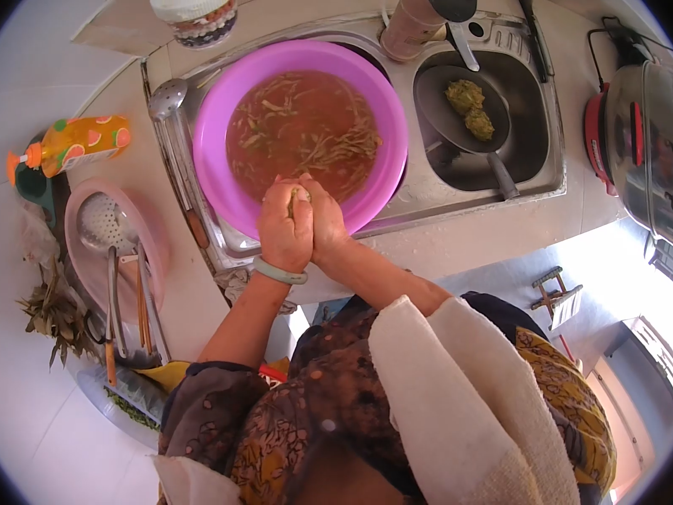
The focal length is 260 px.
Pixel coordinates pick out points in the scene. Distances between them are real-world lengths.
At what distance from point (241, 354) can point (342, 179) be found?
0.33 metres

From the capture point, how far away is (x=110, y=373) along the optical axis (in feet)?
1.15

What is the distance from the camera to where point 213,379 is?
22.8 centimetres

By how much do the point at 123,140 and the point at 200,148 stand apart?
164 mm

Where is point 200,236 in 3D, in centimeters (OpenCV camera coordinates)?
(-24.9, -2.8, 42.6)

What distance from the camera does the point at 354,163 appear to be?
0.44 metres

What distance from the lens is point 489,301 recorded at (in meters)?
0.25

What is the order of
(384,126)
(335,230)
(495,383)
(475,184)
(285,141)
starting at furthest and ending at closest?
(475,184)
(285,141)
(384,126)
(335,230)
(495,383)

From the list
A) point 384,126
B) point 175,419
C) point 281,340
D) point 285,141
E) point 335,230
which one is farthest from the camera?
point 281,340

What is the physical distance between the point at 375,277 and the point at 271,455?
23.1 cm

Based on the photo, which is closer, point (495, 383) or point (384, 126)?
point (495, 383)

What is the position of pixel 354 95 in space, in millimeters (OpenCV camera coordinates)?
(33, -269, 384)

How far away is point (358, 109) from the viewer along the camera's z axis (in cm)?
39.8

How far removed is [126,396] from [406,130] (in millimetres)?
880

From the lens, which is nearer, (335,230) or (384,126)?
(335,230)

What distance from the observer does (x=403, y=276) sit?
31.9cm

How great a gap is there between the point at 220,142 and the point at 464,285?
1.26 m

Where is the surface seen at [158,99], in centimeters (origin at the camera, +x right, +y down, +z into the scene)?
(-28.1, -24.2, 28.3)

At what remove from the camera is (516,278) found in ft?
3.89

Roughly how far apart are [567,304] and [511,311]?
1.26 m

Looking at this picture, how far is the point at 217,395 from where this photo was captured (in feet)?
0.72

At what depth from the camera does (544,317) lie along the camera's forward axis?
124.8cm

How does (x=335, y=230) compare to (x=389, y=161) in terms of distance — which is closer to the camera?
(x=335, y=230)
